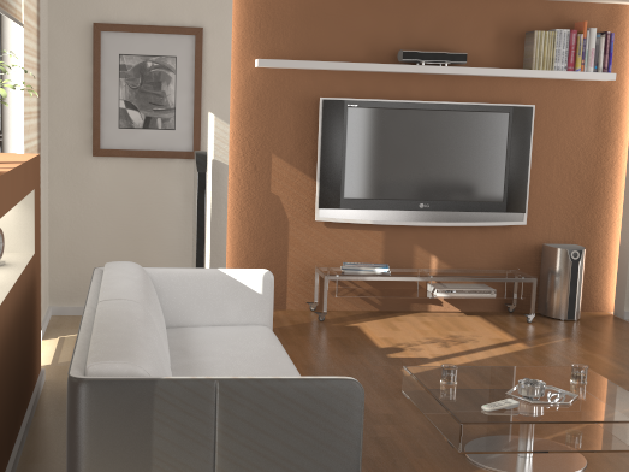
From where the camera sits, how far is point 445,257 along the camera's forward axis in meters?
8.04

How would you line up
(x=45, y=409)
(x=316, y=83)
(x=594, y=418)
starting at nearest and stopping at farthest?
(x=594, y=418) < (x=45, y=409) < (x=316, y=83)

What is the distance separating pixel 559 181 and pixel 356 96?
1.68m

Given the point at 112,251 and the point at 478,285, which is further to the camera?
the point at 478,285

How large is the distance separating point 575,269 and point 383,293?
142 cm

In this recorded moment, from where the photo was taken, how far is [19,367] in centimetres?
454

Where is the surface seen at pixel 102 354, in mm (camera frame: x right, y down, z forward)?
(-660, 369, 3291)

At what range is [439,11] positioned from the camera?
780 centimetres

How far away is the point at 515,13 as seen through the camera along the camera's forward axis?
790cm

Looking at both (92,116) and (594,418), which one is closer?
(594,418)

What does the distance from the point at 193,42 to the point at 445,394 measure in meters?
3.67

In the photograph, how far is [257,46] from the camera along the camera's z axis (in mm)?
7619

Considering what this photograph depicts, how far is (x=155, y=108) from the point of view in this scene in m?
7.30

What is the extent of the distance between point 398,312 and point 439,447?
322cm

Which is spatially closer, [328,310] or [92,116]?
[92,116]

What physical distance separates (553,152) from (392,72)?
54.0 inches

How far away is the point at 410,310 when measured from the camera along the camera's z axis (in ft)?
26.4

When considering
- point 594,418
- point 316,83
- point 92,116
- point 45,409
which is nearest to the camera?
point 594,418

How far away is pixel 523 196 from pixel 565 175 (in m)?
0.40

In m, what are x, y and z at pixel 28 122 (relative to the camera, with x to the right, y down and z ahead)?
(-1.52, -0.60, 5.67)

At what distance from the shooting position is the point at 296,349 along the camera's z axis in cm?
659

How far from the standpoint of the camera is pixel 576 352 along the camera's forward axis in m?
6.85

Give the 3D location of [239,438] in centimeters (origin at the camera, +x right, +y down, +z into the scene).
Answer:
(-23, 62, 325)
